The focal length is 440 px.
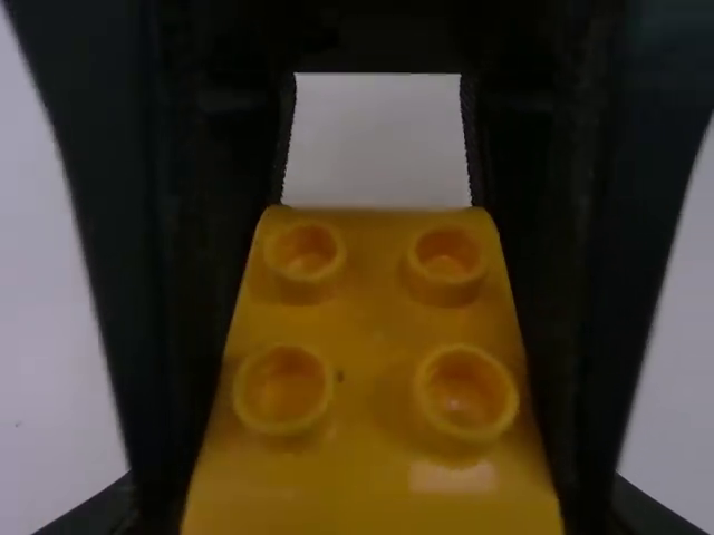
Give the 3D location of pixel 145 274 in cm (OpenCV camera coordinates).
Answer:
(-1.9, 0.0, 3.7)

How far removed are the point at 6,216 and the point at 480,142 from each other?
17.6 cm

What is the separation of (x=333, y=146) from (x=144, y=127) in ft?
0.50

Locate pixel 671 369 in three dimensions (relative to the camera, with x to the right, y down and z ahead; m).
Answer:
(0.080, 0.026, 0.113)

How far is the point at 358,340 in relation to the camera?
0.05 metres

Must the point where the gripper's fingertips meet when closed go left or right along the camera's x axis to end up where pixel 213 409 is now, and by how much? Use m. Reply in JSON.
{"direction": "left", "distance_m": 0.016}

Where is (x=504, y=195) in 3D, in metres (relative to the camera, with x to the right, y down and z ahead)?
(0.022, -0.012, 0.068)

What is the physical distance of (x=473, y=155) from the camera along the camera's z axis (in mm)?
81

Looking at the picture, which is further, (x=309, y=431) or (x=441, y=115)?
(x=441, y=115)

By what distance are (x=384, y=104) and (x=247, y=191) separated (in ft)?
0.50

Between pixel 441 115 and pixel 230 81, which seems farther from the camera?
pixel 441 115

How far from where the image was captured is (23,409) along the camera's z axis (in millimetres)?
112

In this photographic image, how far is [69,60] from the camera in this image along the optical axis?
0.03m

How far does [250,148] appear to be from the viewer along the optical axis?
0.07 meters

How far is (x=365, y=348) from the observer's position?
0.05m

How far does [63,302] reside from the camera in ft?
0.44

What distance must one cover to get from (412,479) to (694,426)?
0.322ft

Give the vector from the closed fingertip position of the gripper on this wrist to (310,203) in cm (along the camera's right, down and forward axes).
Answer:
(-2.1, -5.9, 6.4)

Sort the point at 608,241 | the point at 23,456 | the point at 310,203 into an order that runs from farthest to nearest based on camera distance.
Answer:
1. the point at 310,203
2. the point at 23,456
3. the point at 608,241

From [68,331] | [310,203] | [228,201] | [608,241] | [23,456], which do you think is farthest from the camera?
[310,203]

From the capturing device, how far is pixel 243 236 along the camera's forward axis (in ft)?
0.20

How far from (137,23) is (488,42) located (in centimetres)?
6.8

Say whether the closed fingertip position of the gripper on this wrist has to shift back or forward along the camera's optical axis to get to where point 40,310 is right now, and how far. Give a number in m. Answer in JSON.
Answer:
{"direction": "forward", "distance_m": 0.038}

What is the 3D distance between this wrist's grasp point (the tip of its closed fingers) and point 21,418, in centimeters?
9.0

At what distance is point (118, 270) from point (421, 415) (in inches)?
1.19

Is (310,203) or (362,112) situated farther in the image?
(362,112)

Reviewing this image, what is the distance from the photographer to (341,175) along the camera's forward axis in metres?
0.17
